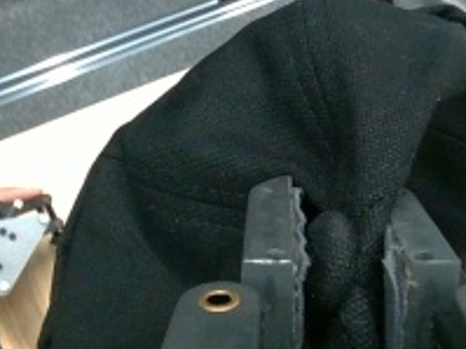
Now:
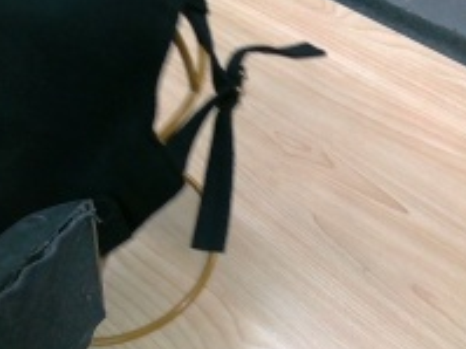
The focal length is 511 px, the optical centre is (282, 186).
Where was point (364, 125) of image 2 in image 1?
out of view
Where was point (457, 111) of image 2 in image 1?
out of view
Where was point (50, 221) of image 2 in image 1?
on the gripper
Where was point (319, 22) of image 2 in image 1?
out of view
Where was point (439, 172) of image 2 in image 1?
out of view
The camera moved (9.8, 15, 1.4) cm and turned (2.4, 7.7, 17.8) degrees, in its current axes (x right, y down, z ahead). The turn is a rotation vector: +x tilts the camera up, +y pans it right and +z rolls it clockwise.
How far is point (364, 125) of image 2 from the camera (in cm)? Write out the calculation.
In image 1: out of view, so can't triangulate
Depth ~ 45.4 cm
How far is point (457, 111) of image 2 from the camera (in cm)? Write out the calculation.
In image 1: out of view, so can't triangulate
Depth ~ 47.0 cm
